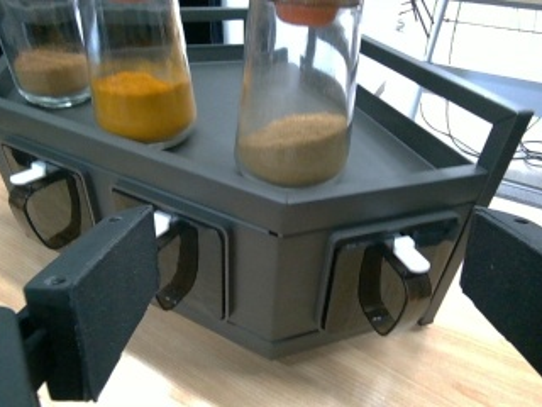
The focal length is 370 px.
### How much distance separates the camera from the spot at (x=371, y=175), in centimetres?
The camera is 23.6 centimetres from the spot at (x=371, y=175).

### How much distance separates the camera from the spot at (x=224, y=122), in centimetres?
The camera is 28.7 centimetres from the spot at (x=224, y=122).

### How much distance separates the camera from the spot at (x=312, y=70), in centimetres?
The camera is 16.7 centimetres from the spot at (x=312, y=70).

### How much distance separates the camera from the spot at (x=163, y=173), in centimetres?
The camera is 20.2 centimetres from the spot at (x=163, y=173).

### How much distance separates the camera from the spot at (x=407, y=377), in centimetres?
The camera is 26.3 centimetres from the spot at (x=407, y=377).

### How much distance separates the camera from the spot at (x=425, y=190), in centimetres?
The camera is 19.7 centimetres from the spot at (x=425, y=190).

